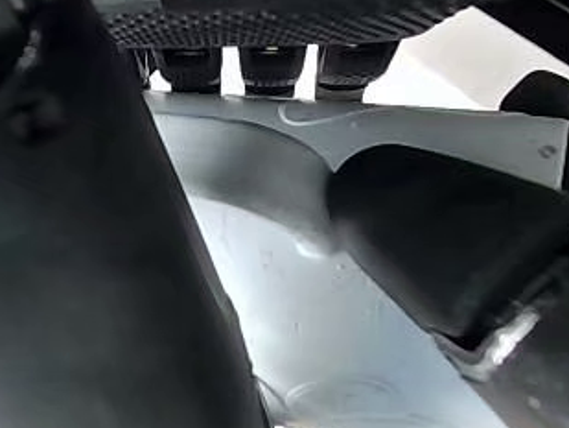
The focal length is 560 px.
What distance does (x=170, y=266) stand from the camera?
0.059 meters

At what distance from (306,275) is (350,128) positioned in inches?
1.13

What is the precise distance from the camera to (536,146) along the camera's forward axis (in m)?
0.104

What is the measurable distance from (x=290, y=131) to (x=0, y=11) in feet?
0.215

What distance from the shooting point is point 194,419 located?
6.7 cm

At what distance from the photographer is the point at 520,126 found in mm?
104

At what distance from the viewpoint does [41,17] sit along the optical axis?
47 millimetres

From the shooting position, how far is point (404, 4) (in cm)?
6.6

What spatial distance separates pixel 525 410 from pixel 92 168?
46mm

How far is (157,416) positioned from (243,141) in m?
0.056

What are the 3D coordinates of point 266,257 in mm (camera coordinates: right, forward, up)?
(-4, 106, -8)

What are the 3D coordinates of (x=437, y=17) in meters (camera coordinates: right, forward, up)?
(0.019, 0.073, 0.025)

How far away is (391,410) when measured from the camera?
0.112 m

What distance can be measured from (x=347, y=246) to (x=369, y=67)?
43 mm

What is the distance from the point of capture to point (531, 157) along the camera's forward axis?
104 millimetres

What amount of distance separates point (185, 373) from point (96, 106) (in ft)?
0.105

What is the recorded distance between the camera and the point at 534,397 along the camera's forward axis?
0.169 feet

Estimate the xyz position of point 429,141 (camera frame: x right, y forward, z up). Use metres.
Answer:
(0.026, 0.103, 0.013)
